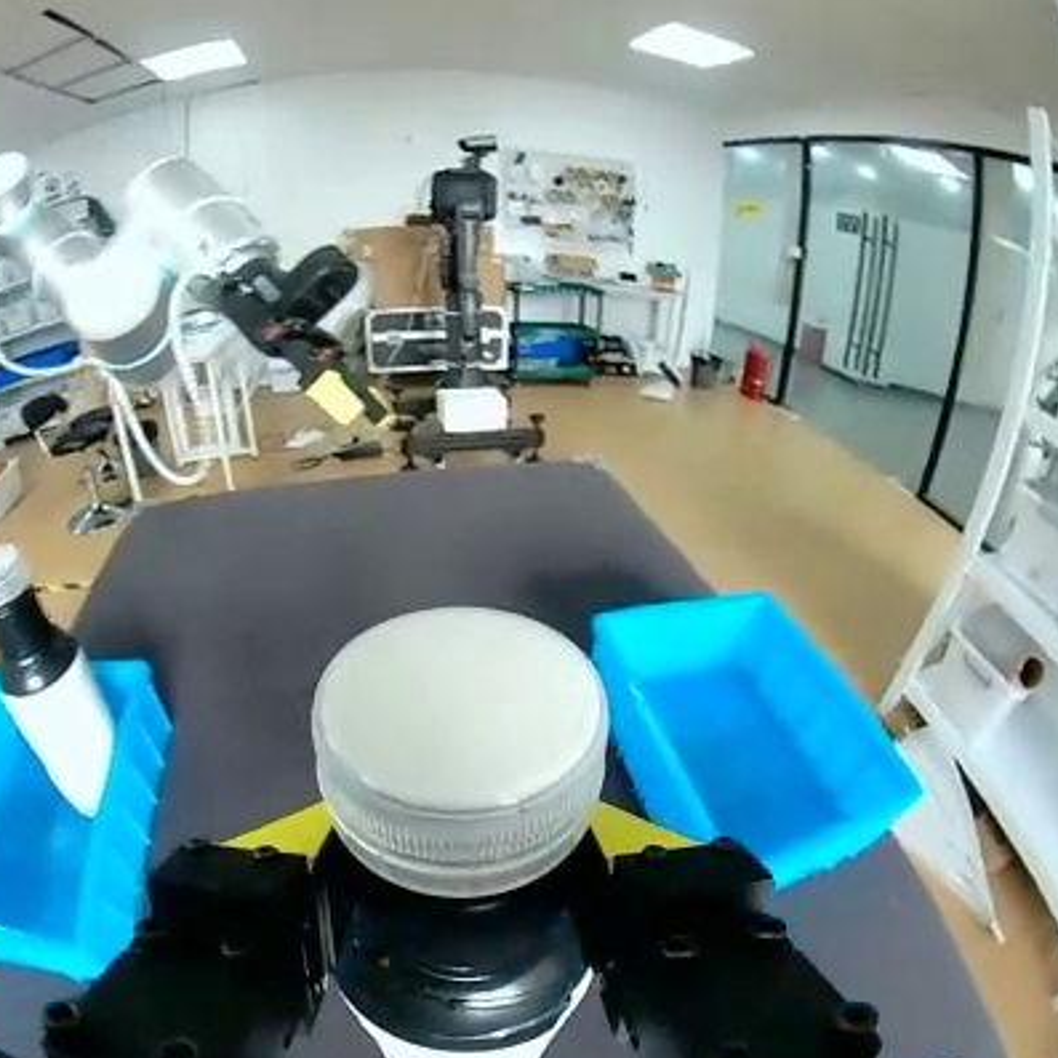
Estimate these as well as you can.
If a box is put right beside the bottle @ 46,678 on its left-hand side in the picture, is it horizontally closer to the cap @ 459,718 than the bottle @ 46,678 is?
no
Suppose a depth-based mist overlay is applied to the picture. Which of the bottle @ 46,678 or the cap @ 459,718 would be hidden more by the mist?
the bottle
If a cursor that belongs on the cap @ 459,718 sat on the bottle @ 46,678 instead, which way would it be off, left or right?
left
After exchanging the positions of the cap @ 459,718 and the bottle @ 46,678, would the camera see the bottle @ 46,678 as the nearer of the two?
yes
